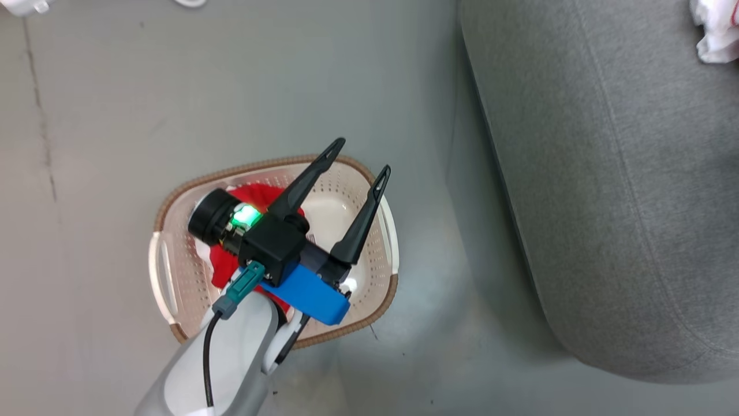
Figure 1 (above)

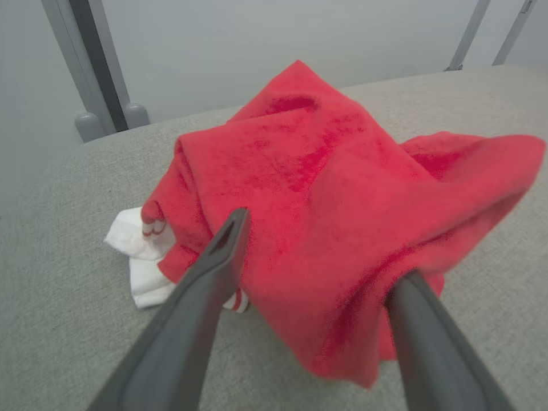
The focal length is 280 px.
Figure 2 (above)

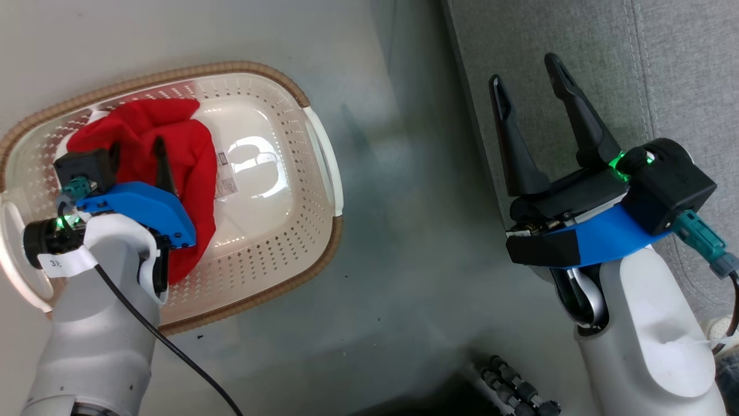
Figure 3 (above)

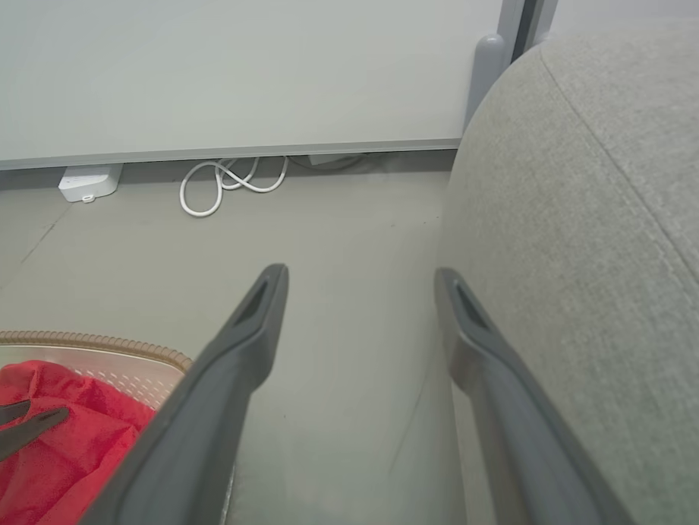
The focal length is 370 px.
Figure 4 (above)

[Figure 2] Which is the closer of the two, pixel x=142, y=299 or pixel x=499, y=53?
pixel x=142, y=299
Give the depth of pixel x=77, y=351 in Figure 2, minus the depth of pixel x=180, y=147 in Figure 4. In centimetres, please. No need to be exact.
-50 centimeters
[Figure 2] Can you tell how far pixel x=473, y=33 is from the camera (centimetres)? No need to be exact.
84 centimeters
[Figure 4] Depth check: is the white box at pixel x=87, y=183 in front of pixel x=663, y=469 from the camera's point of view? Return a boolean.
false
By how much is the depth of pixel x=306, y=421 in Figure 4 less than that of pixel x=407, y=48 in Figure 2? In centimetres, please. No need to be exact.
36 centimeters
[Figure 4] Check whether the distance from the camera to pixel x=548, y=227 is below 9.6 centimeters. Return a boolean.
false
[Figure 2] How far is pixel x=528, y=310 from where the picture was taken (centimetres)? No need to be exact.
14 centimeters
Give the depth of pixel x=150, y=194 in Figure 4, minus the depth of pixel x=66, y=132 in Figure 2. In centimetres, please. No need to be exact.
18 centimeters
